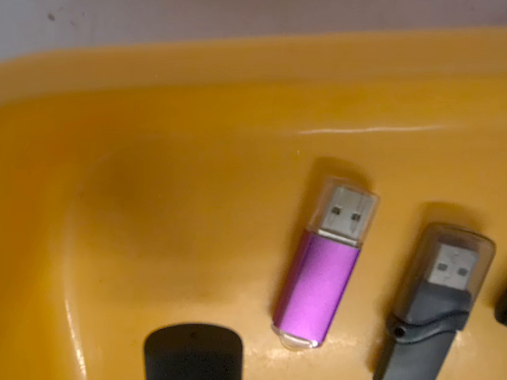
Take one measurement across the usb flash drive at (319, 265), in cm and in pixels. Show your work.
True span ~ 1.7 cm
Opposite edges: (296, 256), (349, 277)
Apparent span = sqrt((349 - 296)**2 + (277 - 256)**2) = 57 px
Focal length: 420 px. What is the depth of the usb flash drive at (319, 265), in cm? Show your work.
Depth = focal length * true span / apparent span = 420 * 1.7 / 57 = 12.5 cm
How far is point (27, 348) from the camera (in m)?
0.127
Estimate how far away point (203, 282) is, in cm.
13.7
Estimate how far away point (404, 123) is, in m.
0.115
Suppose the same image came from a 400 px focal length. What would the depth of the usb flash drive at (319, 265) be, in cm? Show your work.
Depth = focal length * true span / apparent span = 400 * 1.7 / 57 = 11.9 cm
